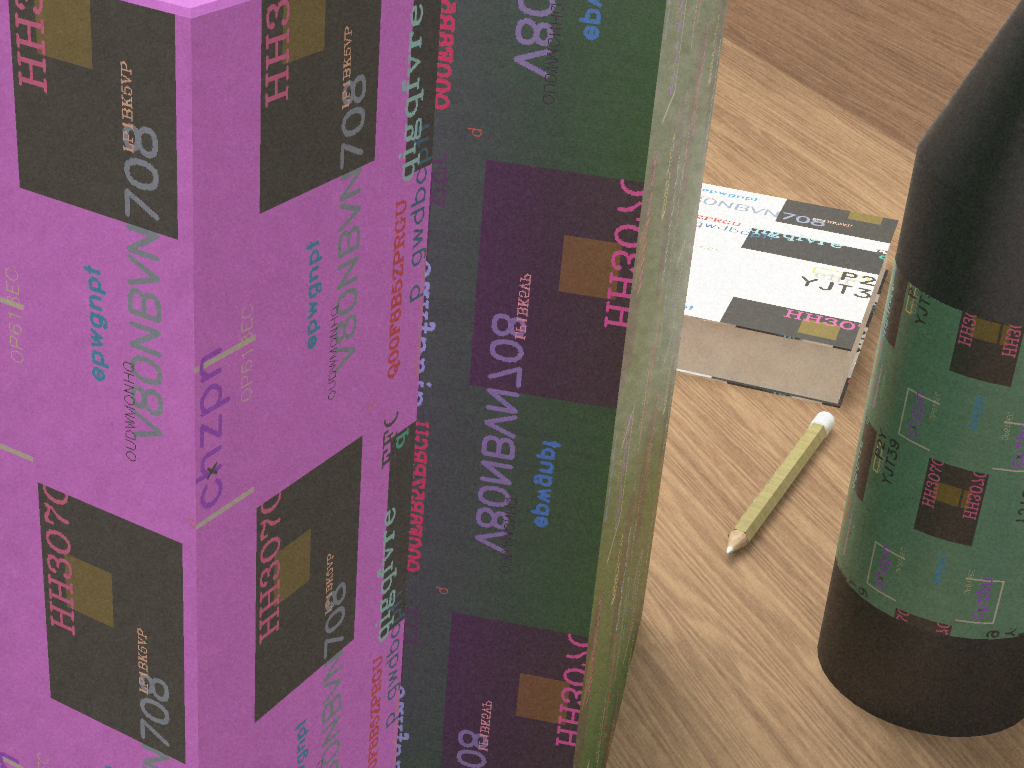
1. How far is point (975,575) from the book at (781,293)? A rough figure will do.
About 286 millimeters.
2. How far is the pencil at (779,482) from me, looking through this camera? A rough figure will do.
About 681 millimeters.
3. Which is the more distant of the book at (781,293) and point (478,569)?
The book at (781,293).
4. Camera distance of point (842,227)? A rough figure will do.
About 876 millimeters.
